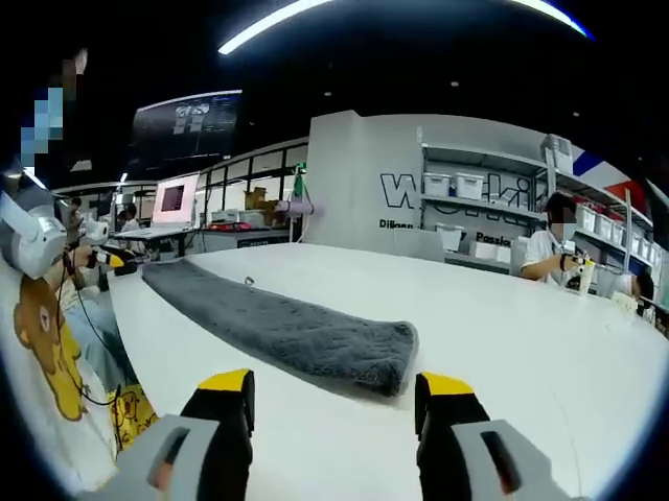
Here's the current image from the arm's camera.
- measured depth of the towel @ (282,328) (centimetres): 29
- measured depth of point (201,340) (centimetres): 25
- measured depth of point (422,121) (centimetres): 226
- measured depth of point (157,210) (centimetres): 77
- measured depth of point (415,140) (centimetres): 237
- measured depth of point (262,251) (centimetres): 103
